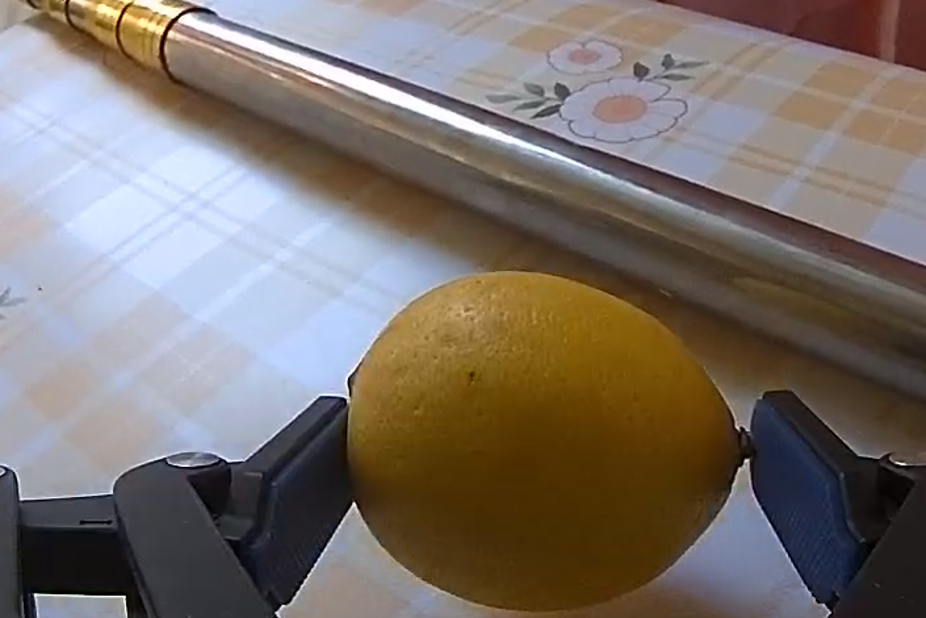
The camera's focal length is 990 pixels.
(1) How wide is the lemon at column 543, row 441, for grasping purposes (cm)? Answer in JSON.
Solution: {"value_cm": 5}
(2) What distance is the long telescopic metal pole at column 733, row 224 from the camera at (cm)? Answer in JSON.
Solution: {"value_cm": 22}
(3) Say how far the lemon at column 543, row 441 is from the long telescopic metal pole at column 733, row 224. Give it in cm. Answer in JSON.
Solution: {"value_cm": 11}
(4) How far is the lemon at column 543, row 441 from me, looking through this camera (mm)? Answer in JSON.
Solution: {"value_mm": 117}
